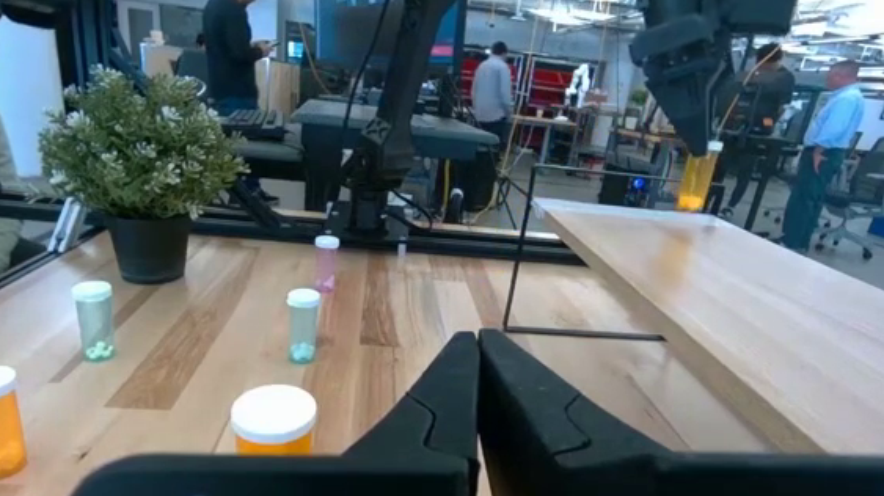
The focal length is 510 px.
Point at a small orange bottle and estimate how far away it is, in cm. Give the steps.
Location: (273, 412)
Edge pixels: (231, 419), (314, 419)
Span in the image = 314 − 231 = 83 px
Actual span ≈ 4.3 cm
Depth = focal length × actual span / span in the image = 510 × 4.3 / 83 = 26.4 cm
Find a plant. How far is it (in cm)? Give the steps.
Location: (142, 160)
Edge pixels: (134, 217), (154, 77)
Span in the image = √((154 − 134)² + (217 − 77)²) = 141 px
Actual span ≈ 14.3 cm
Depth = focal length × actual span / span in the image = 510 × 14.3 / 141 = 51.7 cm
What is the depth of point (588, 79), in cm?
417.4
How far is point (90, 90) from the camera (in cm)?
49.4
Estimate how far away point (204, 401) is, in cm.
38.0
